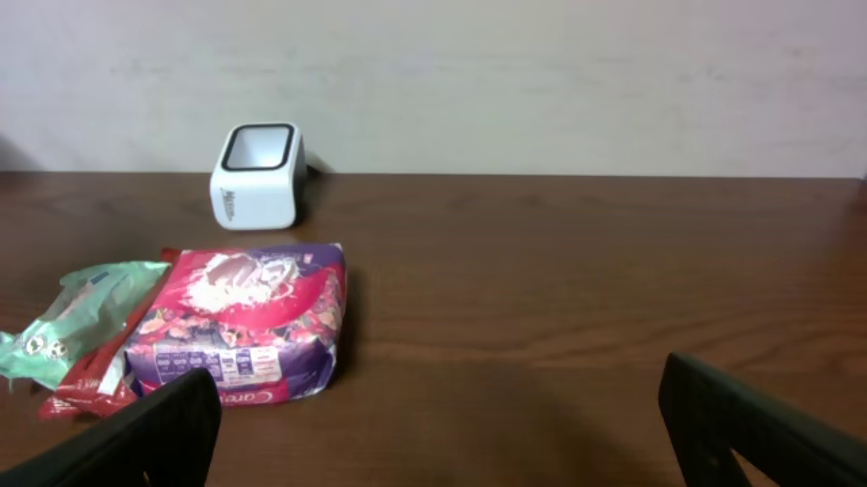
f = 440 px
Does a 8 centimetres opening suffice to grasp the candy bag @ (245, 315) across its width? No.
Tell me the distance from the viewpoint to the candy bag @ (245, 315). Around 27.5 centimetres.
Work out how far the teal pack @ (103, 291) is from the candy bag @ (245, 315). I'd say 13.6 centimetres.
